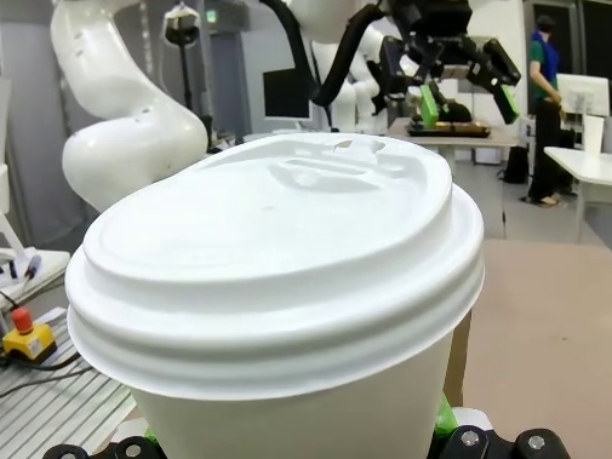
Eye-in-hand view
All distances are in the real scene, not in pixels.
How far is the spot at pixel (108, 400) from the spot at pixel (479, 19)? 620.8cm.
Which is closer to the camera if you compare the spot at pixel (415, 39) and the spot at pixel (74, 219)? The spot at pixel (415, 39).
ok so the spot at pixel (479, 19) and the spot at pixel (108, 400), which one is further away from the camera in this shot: The spot at pixel (479, 19).
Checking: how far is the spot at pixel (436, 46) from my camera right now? 40.9cm.
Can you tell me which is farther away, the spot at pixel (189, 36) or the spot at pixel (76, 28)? The spot at pixel (189, 36).
